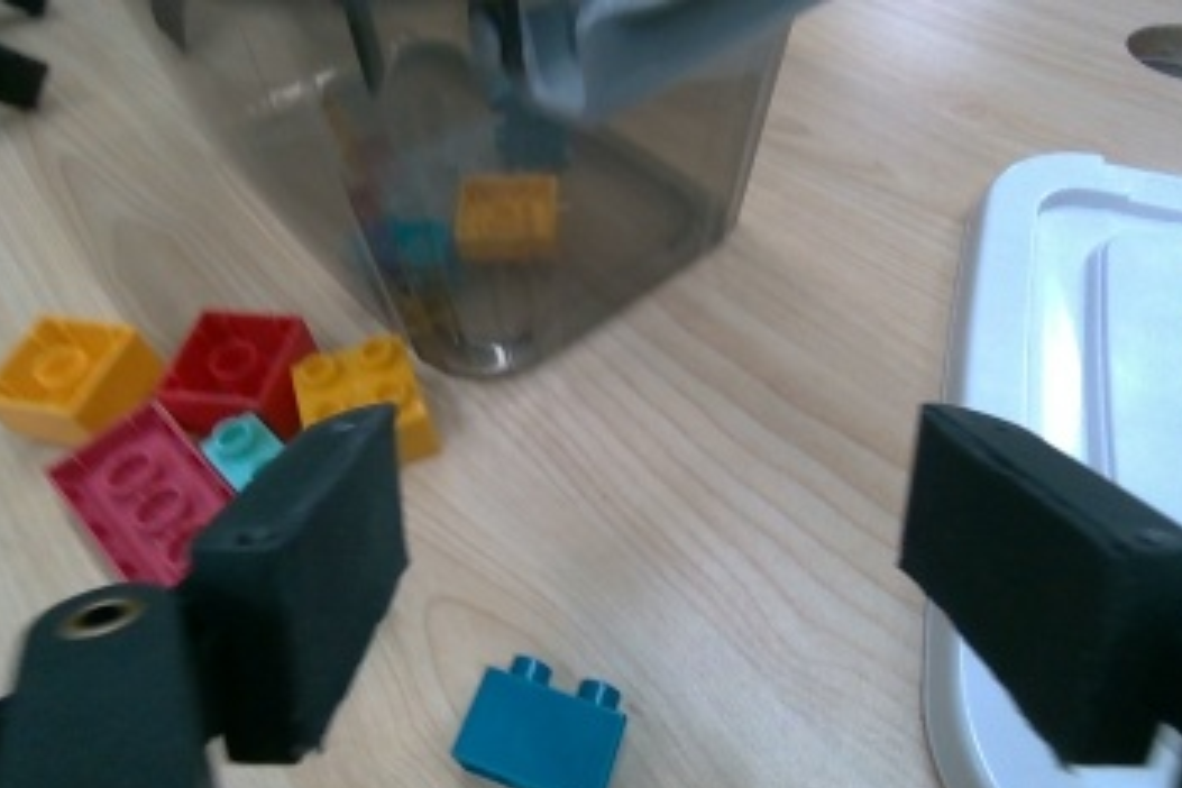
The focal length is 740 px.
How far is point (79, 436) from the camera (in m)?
0.200
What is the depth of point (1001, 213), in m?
0.242
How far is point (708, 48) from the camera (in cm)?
12.3
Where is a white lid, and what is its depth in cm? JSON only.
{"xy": [1062, 287], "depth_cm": 22.8}
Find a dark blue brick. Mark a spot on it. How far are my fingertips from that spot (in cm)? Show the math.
Where the fingertips would meet: at (651, 446), depth ≈ 11.2 cm
Dark blue brick: at (543, 739), depth ≈ 14.9 cm
Ahead = object depth - fingertip depth = 14.9 - 11.2 = 3.7 cm
Right of the fingertips ≈ -1.9 cm
Down from the fingertips ≈ 6.2 cm
Total distance = sqrt(ahead^2 + right^2 + down^2) = sqrt(3.7^2 + (-1.9)^2 + 6.2^2) = 7.5 cm
